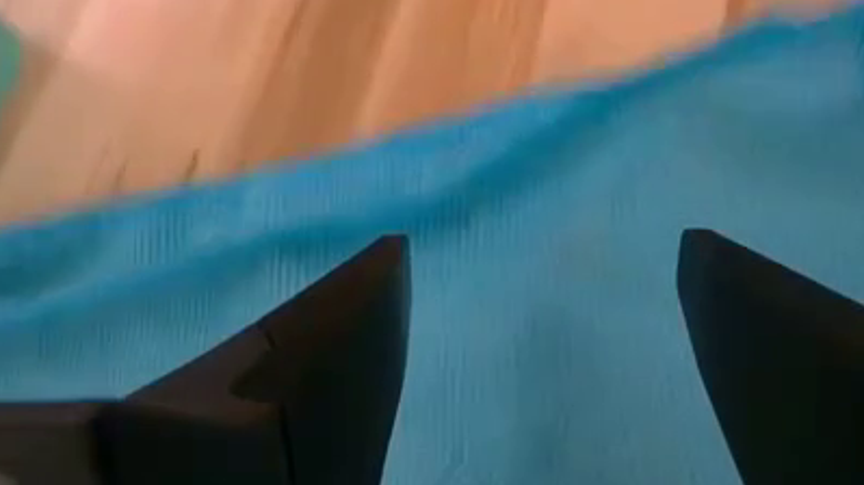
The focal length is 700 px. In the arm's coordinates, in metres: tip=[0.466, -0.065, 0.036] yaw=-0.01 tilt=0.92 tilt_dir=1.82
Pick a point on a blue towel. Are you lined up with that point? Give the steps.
Blue towel: pixel (544, 195)
Where the gripper would land if it went straight down: (587, 326)
Gap right in the image ~ -0.007 m
Gap up in the image ~ 0.029 m
Image right, in the arm's axes = (cos(yaw), sin(yaw)) = (cos(-0.01), sin(-0.01)) = (1.000, -0.010)
Image up, in the arm's axes = (-sin(yaw), cos(yaw)) = (0.010, 1.000)
Move = gap right * image right + gap up * image up = -0.007 * (1.000, -0.010) + 0.029 * (0.010, 1.000) = (-0.007, 0.029) m
Target = tip + move = (0.466, -0.065) + (-0.007, 0.029) = (0.459, -0.036) m
Length of the move = sqrt((-0.007)**2 + 0.029**2) = 0.030 m
Lined up (within 0.02 m)? 0.030 >= 0.02, so no
